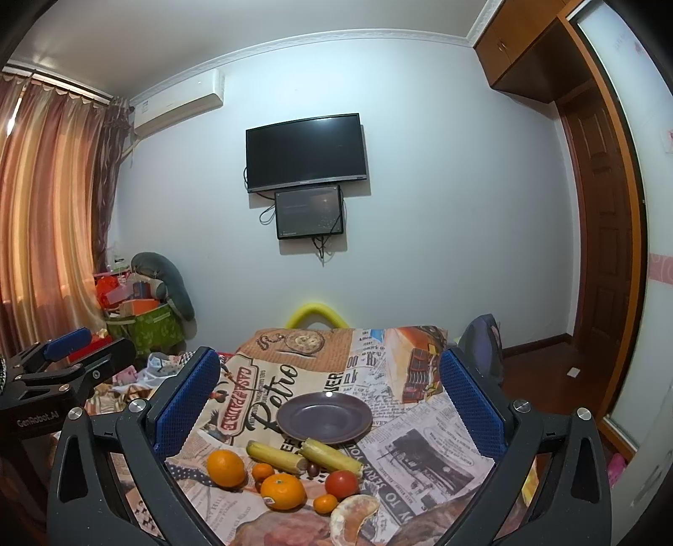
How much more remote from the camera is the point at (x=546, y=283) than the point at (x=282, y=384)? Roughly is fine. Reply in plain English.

Something like 3ft.

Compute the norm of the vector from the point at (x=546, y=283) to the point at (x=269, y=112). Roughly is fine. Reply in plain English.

Somewhere around 8ft.

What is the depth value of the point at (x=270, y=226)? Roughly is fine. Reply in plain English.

Estimated at 5ft.

